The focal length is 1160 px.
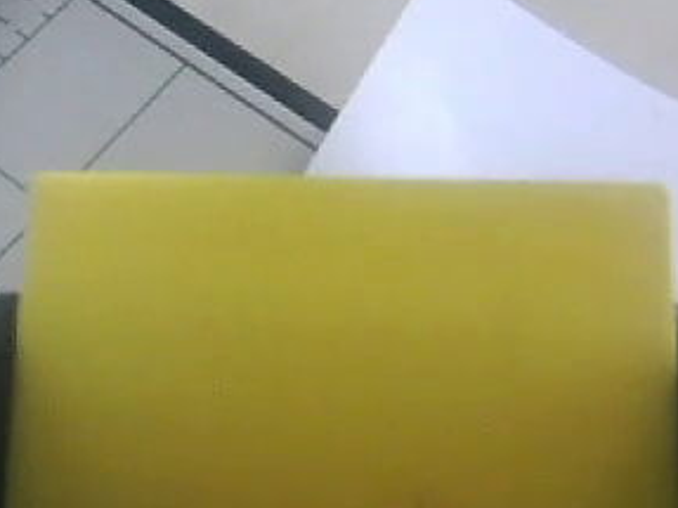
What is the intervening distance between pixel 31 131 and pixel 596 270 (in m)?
0.154

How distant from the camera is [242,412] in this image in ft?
0.344

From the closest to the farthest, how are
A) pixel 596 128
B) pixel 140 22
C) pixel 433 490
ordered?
pixel 433 490 < pixel 140 22 < pixel 596 128

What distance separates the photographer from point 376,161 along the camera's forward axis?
0.226m

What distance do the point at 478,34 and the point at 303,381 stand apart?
185mm

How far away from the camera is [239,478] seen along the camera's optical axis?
0.342 ft

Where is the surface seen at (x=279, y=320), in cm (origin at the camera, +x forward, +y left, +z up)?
(10.6, 0.5, -0.6)

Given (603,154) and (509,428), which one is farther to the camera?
(603,154)

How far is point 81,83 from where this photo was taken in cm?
23.6

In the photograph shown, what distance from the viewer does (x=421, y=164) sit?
9.27 inches

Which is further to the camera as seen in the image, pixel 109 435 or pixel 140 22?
pixel 140 22

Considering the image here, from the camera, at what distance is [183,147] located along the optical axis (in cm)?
22.8

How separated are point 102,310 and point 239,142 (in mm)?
124

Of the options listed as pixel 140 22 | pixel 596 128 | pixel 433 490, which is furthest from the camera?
pixel 596 128

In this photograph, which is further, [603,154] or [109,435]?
[603,154]

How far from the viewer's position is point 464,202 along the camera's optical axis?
108mm

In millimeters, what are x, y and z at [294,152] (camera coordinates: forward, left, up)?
(224, 9, 20)

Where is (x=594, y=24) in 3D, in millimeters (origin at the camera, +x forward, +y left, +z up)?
(274, -61, 55)

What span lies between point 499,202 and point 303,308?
0.021m

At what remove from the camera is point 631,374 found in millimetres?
106

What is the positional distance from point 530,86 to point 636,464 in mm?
174

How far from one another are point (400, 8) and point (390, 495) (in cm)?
19.3

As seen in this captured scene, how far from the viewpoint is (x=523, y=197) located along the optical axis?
0.356ft
